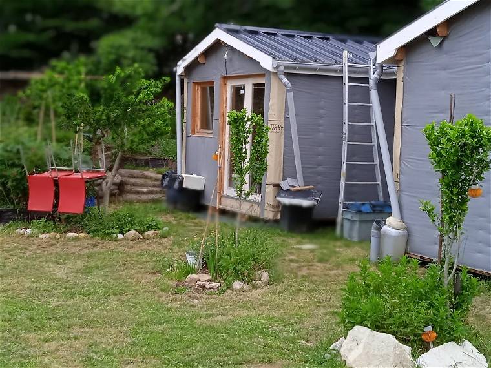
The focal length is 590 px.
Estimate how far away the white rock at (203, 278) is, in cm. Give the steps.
Endpoints: (198, 277), (212, 278)
True span ≈ 12.5 cm
Span in pixels = sqrt((212 - 198)^2 + (278 - 277)^2) = 14 px
Distance from the camera = focal length * true span / span in pixels = 590 * 12.5 / 14 = 526.8 cm
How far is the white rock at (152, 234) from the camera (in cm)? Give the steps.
Endpoints: (143, 236), (159, 232)
True span ≈ 21.3 cm
Span in pixels = sqrt((159 - 143)^2 + (236 - 232)^2) = 16 px
Distance from the camera = focal length * true span / span in pixels = 590 * 21.3 / 16 = 785.4 cm
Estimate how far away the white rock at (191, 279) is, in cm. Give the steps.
Endpoints: (184, 279), (199, 279)
True span ≈ 13.7 cm
Span in pixels = 199 - 184 = 15 px
Distance from the camera = focal length * true span / span in pixels = 590 * 13.7 / 15 = 538.9 cm
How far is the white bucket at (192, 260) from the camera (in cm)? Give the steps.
Endpoints: (192, 251), (192, 267)
True span ≈ 15.4 cm
Span in pixels = 267 - 251 = 16 px
Distance from the camera = focal length * true span / span in pixels = 590 * 15.4 / 16 = 567.9 cm
